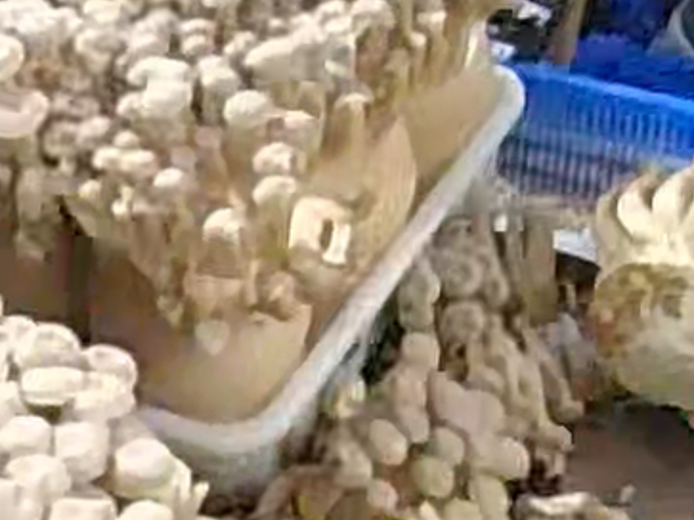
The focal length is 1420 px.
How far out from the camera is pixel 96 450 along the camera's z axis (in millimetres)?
581

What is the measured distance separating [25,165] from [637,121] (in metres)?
1.13

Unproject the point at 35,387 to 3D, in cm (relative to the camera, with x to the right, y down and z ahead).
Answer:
(-13.1, 5.3, 60.7)

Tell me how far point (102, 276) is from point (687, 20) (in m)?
2.18

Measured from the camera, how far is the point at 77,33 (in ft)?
2.75

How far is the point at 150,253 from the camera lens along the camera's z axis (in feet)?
2.56

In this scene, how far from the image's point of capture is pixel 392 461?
80.2cm

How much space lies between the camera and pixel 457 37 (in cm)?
100.6

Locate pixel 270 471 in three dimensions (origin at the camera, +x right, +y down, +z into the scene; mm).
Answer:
(-48, 132, 907)

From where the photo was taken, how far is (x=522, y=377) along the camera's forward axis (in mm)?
970

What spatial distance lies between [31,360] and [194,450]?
29.7 centimetres

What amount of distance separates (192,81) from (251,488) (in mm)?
270

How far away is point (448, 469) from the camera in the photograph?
2.662ft

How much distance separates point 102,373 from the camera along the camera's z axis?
610 millimetres

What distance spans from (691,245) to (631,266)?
4.6cm

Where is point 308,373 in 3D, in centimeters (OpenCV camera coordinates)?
(-2.5, 7.3, 92.9)

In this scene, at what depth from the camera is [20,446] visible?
574mm

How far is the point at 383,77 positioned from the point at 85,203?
0.22 metres
